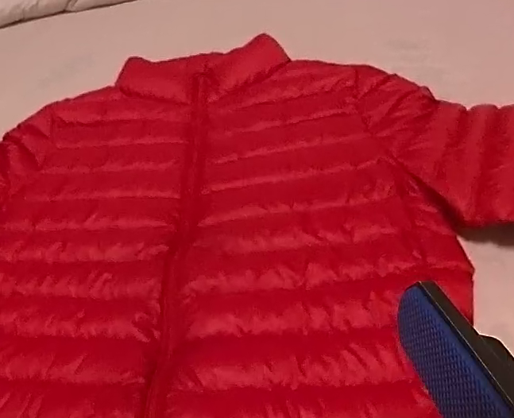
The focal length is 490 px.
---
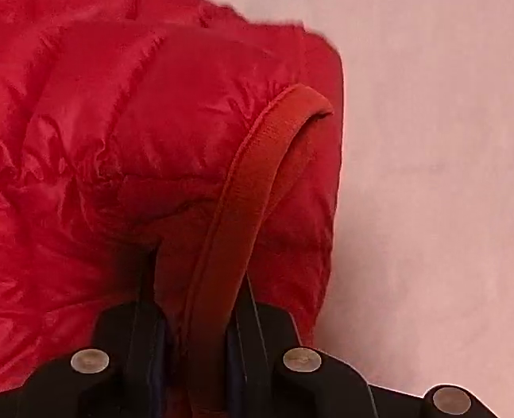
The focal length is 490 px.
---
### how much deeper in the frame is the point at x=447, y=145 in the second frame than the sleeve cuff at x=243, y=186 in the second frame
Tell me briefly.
The gap is 12.3 cm.

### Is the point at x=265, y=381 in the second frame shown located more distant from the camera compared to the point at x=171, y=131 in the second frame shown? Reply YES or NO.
NO

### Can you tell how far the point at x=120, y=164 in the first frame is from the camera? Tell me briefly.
The point at x=120, y=164 in the first frame sits about 43.0 cm away.

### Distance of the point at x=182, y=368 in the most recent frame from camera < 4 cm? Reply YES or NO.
NO

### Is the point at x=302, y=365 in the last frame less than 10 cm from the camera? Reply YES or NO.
YES

